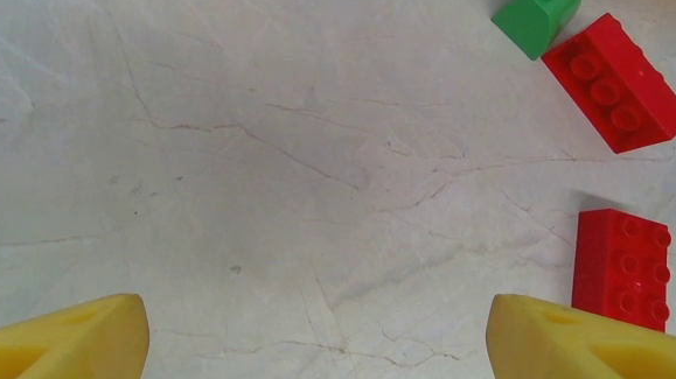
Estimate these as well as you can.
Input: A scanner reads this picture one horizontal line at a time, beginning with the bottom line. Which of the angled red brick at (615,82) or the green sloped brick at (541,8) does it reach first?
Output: The angled red brick.
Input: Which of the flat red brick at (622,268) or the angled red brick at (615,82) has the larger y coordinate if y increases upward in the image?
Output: The angled red brick.
